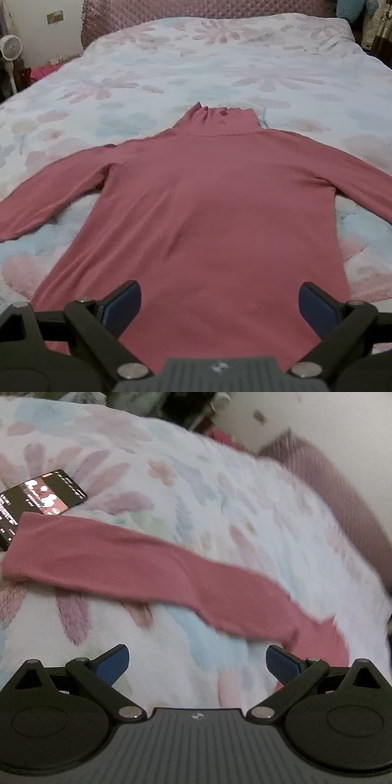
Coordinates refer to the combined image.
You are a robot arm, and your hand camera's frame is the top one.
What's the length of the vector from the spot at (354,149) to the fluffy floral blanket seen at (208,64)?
81.8 cm

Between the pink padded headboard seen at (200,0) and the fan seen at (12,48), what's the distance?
166.5 cm

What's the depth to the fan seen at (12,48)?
201.4 cm

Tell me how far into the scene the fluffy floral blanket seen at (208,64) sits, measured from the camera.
115.9 cm

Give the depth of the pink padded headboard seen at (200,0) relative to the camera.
180.3 cm

